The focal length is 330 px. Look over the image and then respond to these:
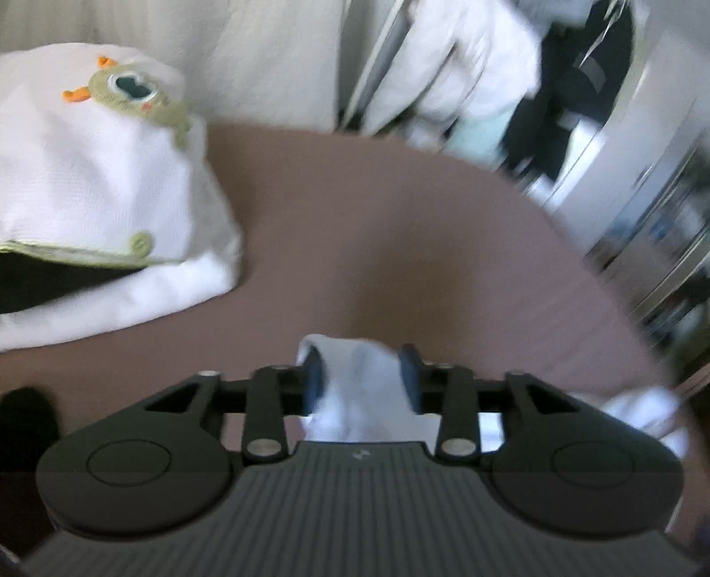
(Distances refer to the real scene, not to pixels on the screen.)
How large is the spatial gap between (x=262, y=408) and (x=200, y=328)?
0.608 ft

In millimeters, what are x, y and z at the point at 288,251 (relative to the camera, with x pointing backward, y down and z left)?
(-328, -42, 71)

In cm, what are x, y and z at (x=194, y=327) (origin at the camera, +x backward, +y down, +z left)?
(-23.4, 2.6, 12.8)

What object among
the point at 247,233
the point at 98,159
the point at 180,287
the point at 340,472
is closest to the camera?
the point at 340,472

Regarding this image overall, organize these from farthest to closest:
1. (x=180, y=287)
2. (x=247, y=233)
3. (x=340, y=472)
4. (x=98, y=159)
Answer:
(x=247, y=233), (x=180, y=287), (x=98, y=159), (x=340, y=472)

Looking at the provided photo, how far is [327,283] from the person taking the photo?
0.321 metres

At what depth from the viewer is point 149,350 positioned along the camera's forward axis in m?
0.208

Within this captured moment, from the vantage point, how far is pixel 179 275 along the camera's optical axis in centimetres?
22.4

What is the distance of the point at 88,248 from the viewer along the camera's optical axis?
154 millimetres

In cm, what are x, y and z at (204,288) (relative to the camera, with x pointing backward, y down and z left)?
(-23.9, -0.4, 12.1)

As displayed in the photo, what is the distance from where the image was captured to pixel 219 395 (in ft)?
0.286

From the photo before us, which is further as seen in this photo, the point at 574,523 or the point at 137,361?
the point at 137,361

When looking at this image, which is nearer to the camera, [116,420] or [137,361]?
[116,420]

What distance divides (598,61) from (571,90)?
0.195 m

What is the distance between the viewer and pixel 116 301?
198mm

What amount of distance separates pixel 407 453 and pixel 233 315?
0.223 metres

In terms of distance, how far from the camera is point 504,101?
89.1 cm

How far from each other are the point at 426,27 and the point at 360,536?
1003 mm

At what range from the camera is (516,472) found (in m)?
0.054

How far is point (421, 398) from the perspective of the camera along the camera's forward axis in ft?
0.325

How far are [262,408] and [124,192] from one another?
185mm

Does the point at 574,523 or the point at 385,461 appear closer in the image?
the point at 574,523

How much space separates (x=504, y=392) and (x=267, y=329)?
208mm
